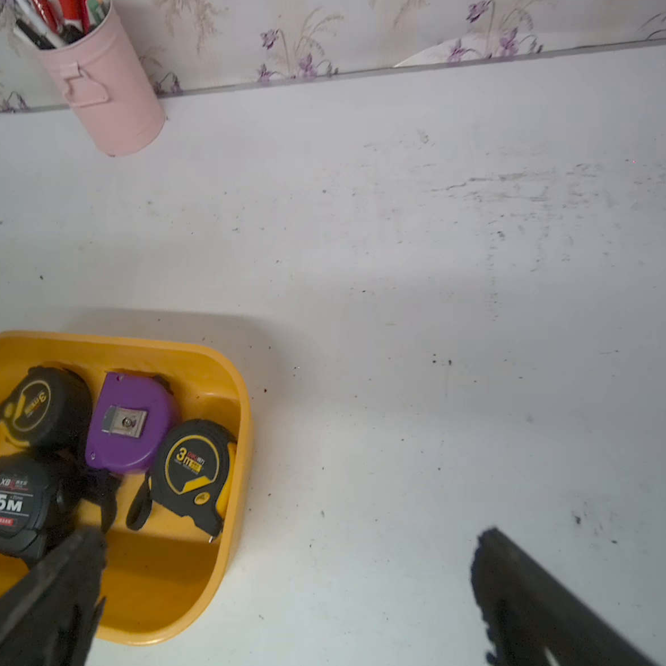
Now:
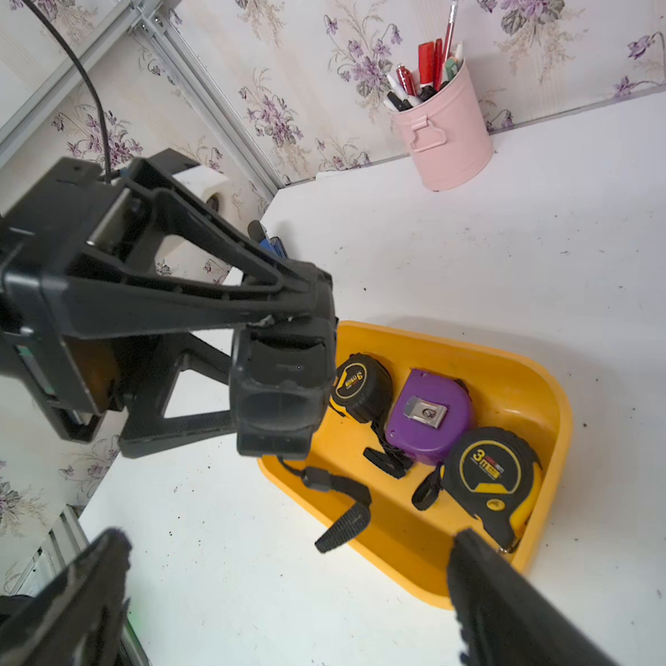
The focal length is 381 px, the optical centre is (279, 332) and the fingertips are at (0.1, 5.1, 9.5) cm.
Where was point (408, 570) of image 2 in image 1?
[132, 601]
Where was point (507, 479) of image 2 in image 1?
[208, 469]
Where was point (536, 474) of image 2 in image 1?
[231, 454]
